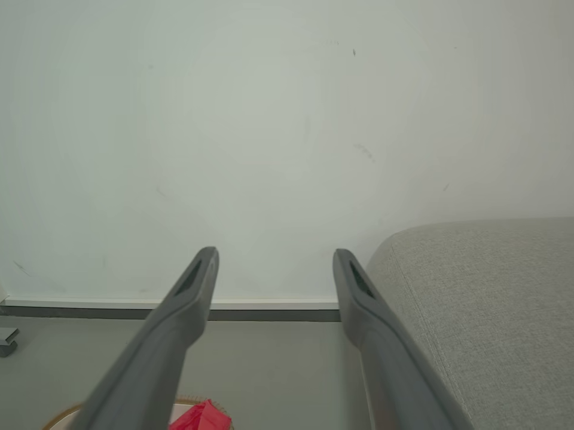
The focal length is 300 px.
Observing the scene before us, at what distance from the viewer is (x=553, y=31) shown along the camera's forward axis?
18.26 inches

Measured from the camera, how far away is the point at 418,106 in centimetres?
52.9

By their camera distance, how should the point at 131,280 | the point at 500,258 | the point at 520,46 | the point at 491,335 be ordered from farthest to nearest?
the point at 131,280, the point at 520,46, the point at 500,258, the point at 491,335

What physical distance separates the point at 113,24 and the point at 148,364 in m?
0.64

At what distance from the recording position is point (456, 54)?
49.1 cm

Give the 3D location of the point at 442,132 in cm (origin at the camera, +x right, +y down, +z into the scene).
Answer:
(28.0, -15.0, 54.2)

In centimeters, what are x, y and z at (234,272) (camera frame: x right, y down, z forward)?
(-13.1, 14.1, 71.0)

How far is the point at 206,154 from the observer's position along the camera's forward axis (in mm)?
595

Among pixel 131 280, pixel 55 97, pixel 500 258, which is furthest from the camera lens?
pixel 131 280

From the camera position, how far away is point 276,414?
1.750 ft

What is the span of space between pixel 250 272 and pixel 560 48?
711mm

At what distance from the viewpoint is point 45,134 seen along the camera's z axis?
0.60 meters

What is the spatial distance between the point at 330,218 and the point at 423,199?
0.620ft

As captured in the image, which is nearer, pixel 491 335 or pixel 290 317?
pixel 491 335

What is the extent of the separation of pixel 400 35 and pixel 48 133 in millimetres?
707

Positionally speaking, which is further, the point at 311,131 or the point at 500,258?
the point at 311,131

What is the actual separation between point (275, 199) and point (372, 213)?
0.679ft

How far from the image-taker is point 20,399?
580 mm

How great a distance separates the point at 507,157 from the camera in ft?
1.80

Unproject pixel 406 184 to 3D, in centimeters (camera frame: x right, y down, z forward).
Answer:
(23.5, -5.9, 58.7)

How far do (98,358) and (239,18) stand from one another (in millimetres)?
810

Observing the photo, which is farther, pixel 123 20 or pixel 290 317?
pixel 290 317

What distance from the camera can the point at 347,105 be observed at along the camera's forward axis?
21.18 inches
